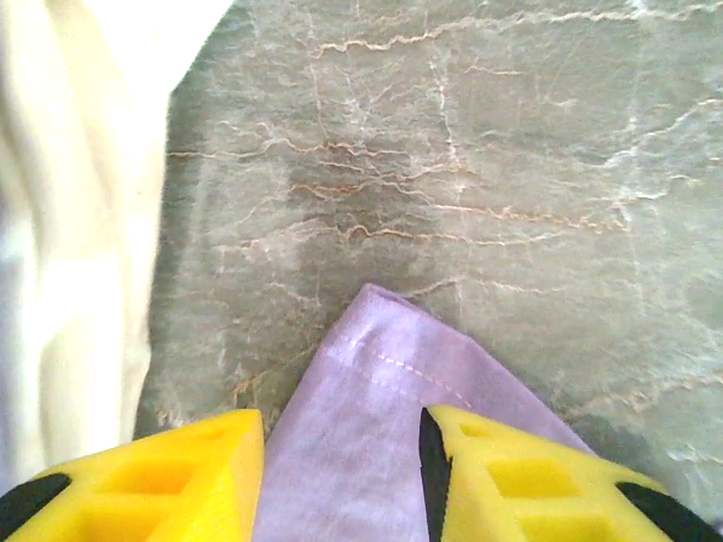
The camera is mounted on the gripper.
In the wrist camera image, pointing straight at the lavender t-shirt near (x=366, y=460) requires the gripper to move down.
